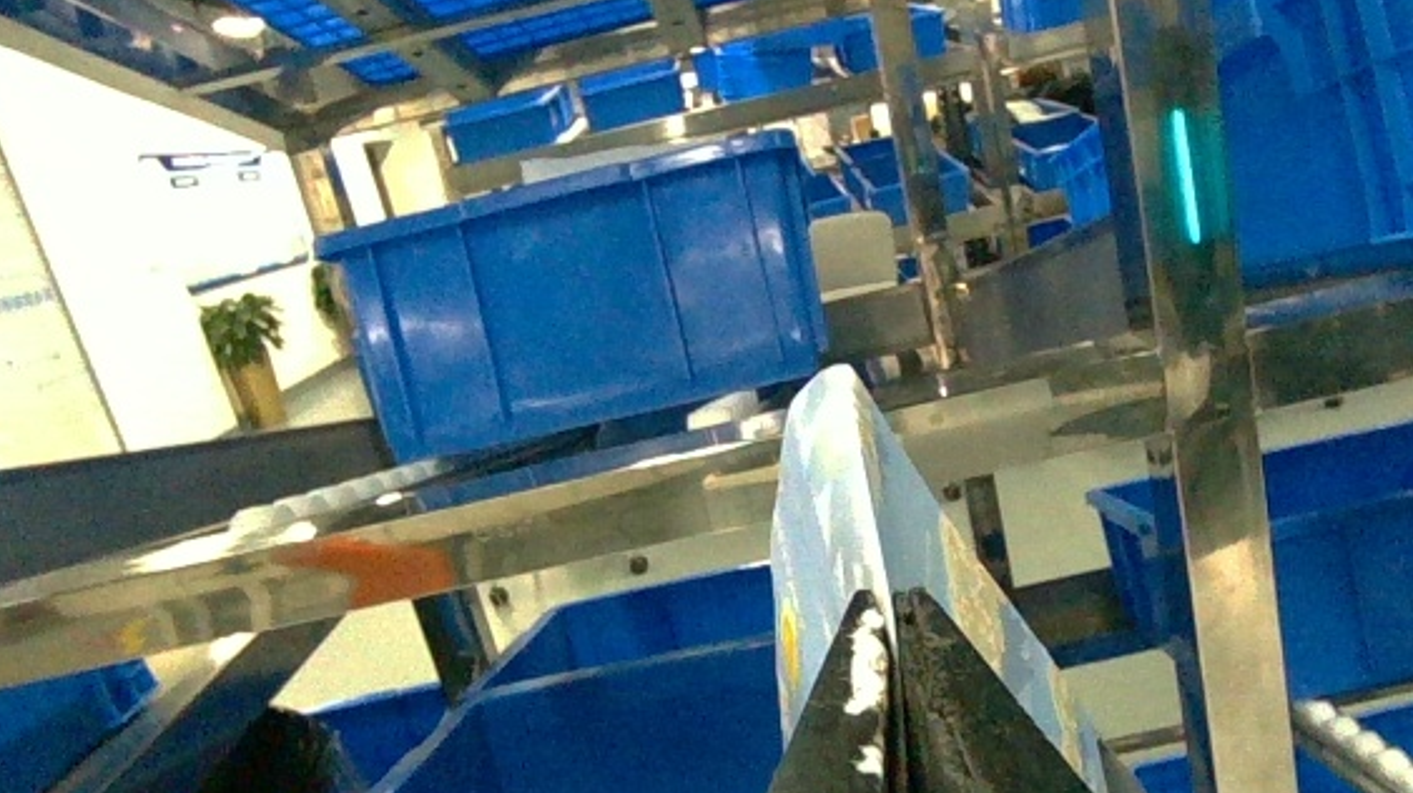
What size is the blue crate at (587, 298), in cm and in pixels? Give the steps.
True size ≈ 33.8 cm
Opposite edges: (356, 349), (810, 250)
Apparent size = √((810 - 356)² + (349 - 250)²) = 465 px
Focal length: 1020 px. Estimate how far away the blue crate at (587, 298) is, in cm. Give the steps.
Depth = focal length × true size / apparent size = 1020 × 33.8 / 465 = 74.1 cm
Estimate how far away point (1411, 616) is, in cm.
92.6
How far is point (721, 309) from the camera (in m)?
0.726
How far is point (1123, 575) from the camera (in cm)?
115.5
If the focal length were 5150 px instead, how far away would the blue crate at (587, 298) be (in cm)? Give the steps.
Depth = focal length × true size / apparent size = 5150 × 33.8 / 465 = 374.3 cm
